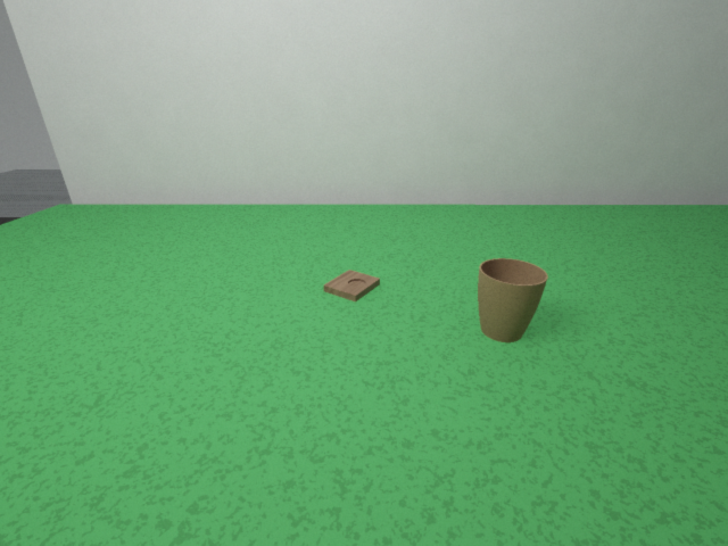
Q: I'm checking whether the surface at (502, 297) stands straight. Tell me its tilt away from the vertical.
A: 5°
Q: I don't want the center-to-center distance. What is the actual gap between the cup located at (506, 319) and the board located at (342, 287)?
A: 0.15 m
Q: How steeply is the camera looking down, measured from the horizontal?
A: 25°
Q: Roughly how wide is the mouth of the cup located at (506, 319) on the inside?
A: 0.06 m
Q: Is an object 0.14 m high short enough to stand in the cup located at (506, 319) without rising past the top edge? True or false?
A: False
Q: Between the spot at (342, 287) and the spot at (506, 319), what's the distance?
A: 0.21 m
